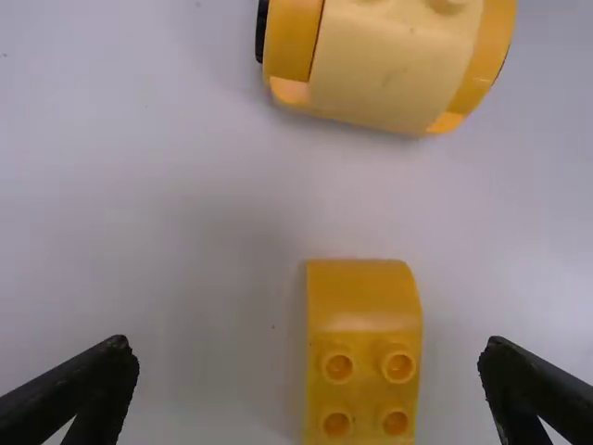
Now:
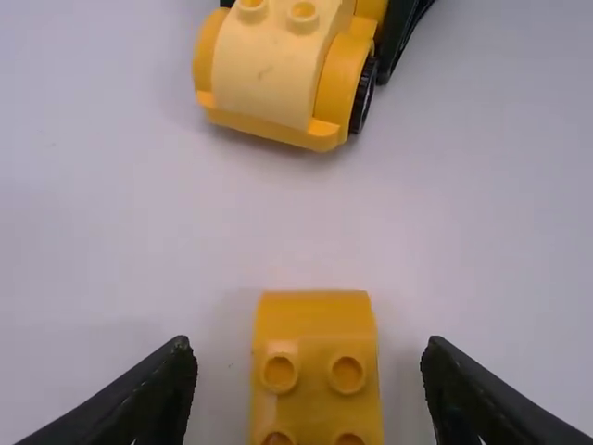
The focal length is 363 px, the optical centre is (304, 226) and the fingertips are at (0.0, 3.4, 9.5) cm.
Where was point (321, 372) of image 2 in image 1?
[375, 361]
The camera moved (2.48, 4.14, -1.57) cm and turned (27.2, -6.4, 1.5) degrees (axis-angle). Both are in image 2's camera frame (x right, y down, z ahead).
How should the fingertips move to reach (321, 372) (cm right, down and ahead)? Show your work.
In image 1: (375, 361)
Lens distortion: small
Corrected for the turn = (375, 361) rotated by (-27.2, 6.4, -1.5) degrees = (465, 632)
Shift in y = 632 - 372 = 260 px
Pixels from centre = 632 - 226 = 406 px
Depth = (focal length * move down - pixels from centre * move ahead) / shift = (363 * 4.14 - 406 * (-1.57)) / 260 = (1502.82 - (-637.42)) / 260 = 2140.24 / 260 = 8.2 cm
Right of the camera = (x - centre x) * depth / focal length = (321 - 304) * 8.2 / 363 = 0.4 cm
Down from the camera = (y - centre y) * depth / focal length = (372 - 226) * 8.2 / 363 = 3.3 cm
Offset = (right, down, depth) - fingertips = (0.4, 3.3, 8.2) - (0.0, 3.4, 9.5) = (0.4, -0.1, -1.3) cm
Between the fingers? yes
